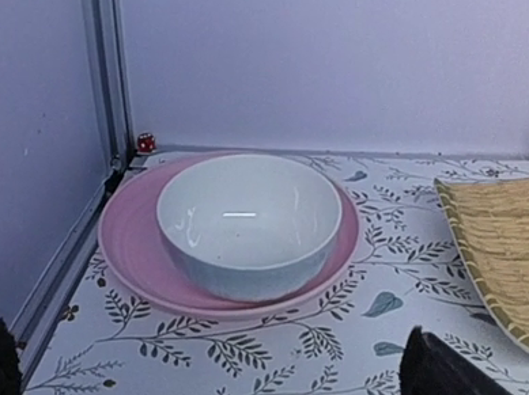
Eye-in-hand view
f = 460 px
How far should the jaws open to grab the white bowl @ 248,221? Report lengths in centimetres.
Around 11 cm.
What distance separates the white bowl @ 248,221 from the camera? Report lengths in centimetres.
Around 32 cm.
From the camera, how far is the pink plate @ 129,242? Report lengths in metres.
Around 0.33 m.
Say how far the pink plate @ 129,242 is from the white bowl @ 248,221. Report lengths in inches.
Around 3 in.
